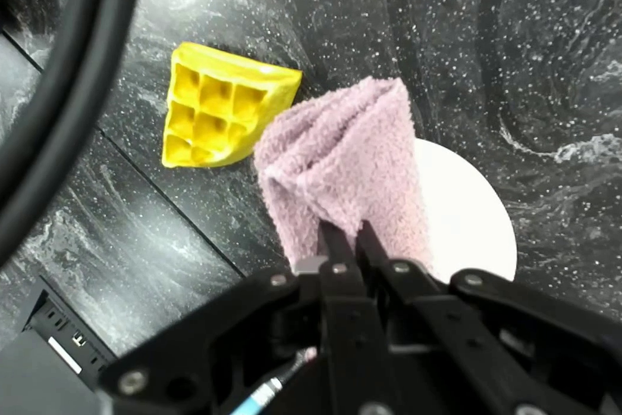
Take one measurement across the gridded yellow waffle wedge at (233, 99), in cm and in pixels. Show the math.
Actual span: about 6.5 cm
Edges: (226, 164), (238, 56)
Apparent span = sqrt((238 - 226)^2 + (164 - 56)^2) = 109 px
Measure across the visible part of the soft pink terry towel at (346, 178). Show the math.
Actual span: about 6.2 cm
Edges: (262, 190), (417, 169)
Apparent span = sqrt((417 - 262)^2 + (190 - 169)^2) = 156 px
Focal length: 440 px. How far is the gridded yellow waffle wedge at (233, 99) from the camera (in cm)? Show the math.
Depth = focal length * actual span / apparent span = 440 * 6.5 / 109 = 26.2 cm
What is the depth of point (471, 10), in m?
0.21
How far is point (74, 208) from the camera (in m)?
0.42
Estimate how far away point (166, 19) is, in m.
0.30
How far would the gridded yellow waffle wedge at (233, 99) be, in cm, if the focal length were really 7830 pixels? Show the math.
Depth = focal length * actual span / apparent span = 7830 * 6.5 / 109 = 466.9 cm
